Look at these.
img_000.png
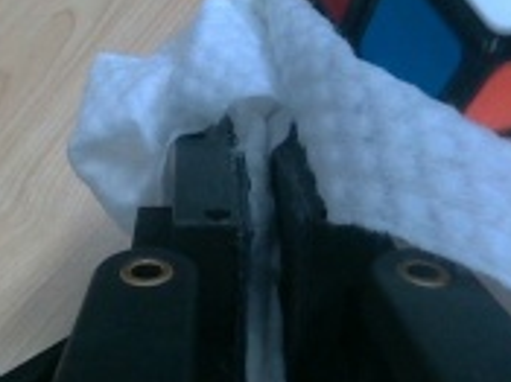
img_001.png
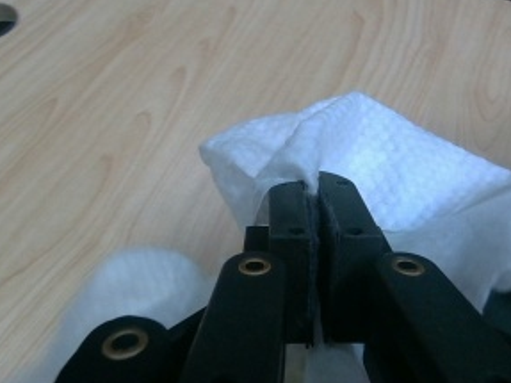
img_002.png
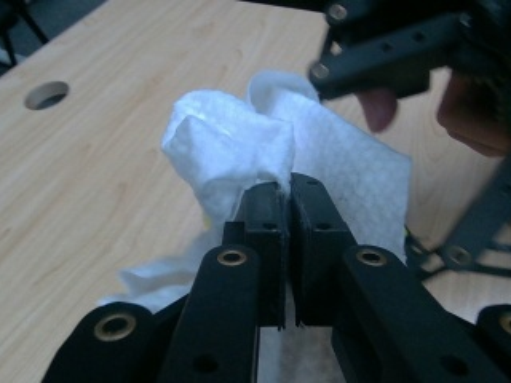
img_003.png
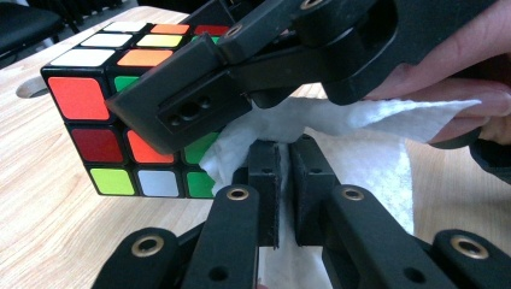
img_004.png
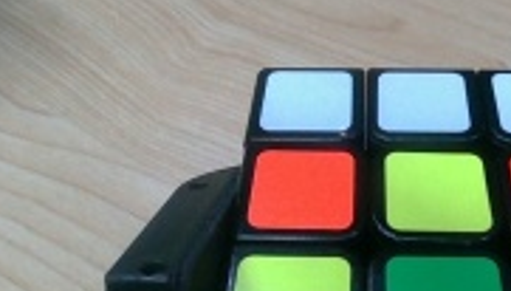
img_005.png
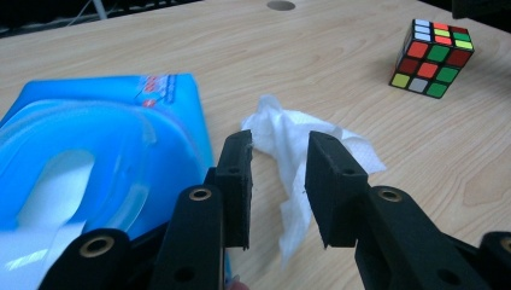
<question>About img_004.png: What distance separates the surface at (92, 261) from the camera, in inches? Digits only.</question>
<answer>6.3</answer>
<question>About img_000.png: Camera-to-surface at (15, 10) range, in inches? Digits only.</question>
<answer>10.5</answer>
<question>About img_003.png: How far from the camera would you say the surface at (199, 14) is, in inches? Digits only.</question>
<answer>3.9</answer>
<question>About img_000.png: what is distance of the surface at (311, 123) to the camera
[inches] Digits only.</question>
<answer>3.3</answer>
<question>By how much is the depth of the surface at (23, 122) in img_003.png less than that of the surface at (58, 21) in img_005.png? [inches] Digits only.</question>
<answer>54.6</answer>
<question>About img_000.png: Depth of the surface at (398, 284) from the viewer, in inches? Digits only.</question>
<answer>2.8</answer>
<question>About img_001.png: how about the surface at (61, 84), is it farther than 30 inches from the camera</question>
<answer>No</answer>
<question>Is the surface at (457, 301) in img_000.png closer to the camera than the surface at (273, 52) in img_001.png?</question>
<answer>Yes</answer>
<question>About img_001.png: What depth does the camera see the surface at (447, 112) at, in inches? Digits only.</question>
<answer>10.9</answer>
